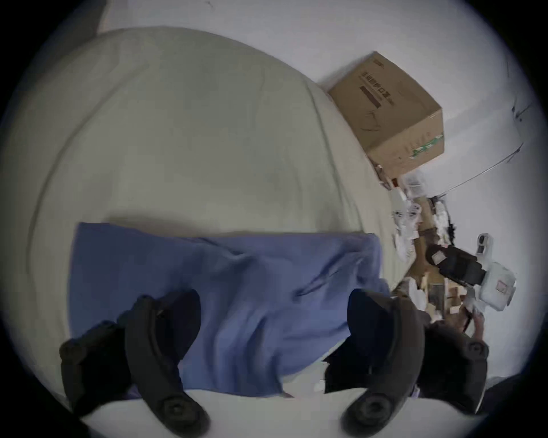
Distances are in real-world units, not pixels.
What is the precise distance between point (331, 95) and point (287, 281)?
3.878ft

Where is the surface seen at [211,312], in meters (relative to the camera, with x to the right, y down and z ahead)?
(-0.055, 0.082, 0.122)

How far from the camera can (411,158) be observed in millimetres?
706

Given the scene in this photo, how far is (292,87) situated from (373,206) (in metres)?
0.507

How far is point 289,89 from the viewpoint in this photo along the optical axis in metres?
0.426

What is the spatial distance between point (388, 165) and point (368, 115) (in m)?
0.330

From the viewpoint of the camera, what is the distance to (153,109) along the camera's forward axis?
0.148 meters

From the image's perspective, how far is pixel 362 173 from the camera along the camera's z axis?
0.509 metres

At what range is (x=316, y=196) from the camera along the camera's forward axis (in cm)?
27.7

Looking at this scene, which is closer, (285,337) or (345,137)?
(285,337)

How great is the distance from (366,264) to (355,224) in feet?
0.365

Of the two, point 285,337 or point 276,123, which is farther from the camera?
point 276,123

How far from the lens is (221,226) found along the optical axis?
6.38 inches

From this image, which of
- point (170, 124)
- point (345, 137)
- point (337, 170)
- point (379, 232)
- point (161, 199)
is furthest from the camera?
point (345, 137)

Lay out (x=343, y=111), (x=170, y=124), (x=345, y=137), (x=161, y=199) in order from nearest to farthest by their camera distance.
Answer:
(x=161, y=199) < (x=170, y=124) < (x=345, y=137) < (x=343, y=111)

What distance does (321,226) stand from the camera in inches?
10.13

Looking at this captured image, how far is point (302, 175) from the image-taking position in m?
0.274

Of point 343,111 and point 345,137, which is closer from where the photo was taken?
point 345,137

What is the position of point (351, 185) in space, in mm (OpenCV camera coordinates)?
(206, -91, 396)

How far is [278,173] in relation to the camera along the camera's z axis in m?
0.239

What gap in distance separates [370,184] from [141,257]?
66.0 cm

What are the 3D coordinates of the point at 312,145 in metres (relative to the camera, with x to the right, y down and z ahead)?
(0.089, -0.173, 0.342)

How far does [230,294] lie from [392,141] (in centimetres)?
88.2
